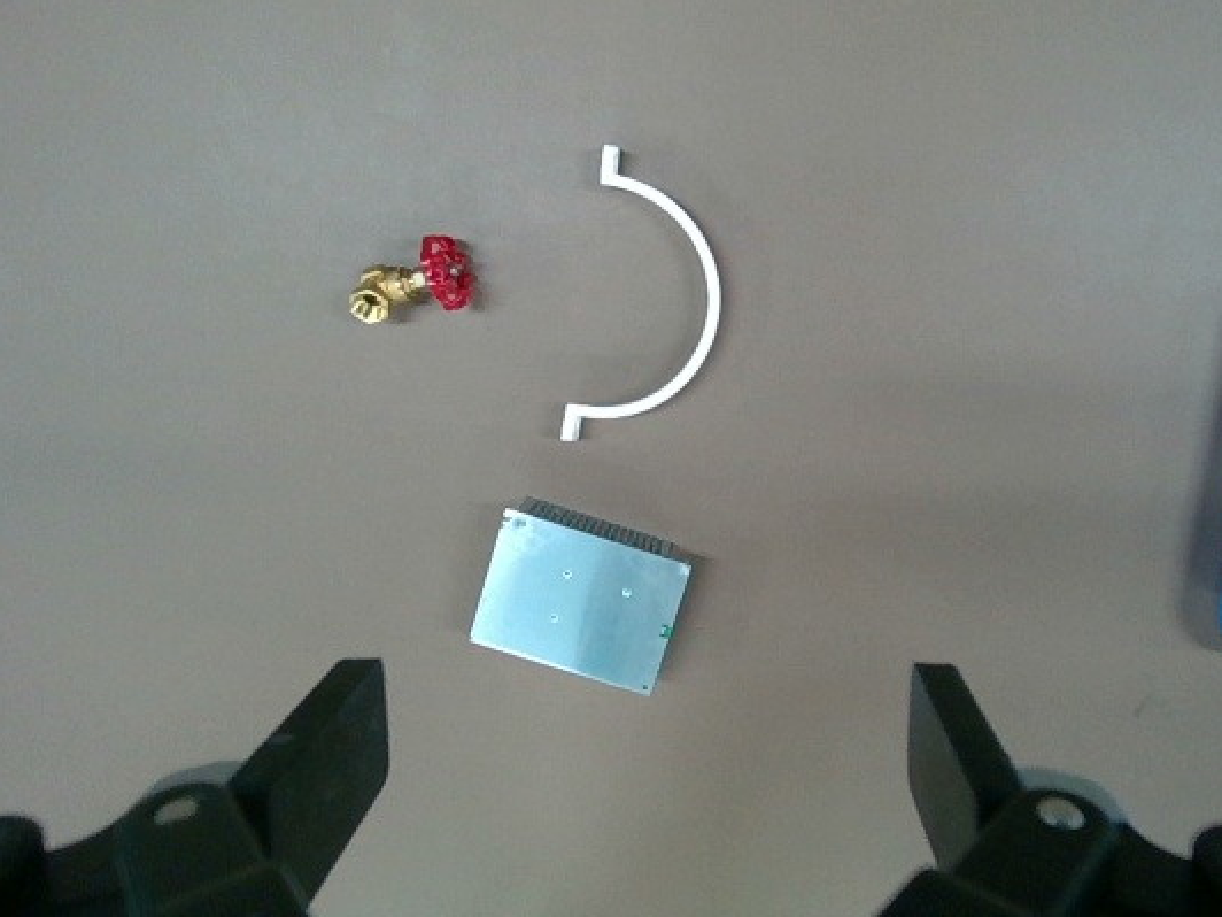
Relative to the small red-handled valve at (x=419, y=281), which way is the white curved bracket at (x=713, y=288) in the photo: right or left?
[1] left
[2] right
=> 2
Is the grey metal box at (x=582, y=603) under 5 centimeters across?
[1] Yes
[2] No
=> 2
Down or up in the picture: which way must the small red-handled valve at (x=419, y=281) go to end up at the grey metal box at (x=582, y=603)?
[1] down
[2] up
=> 1
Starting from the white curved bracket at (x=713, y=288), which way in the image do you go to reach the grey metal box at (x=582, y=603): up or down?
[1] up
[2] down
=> 2
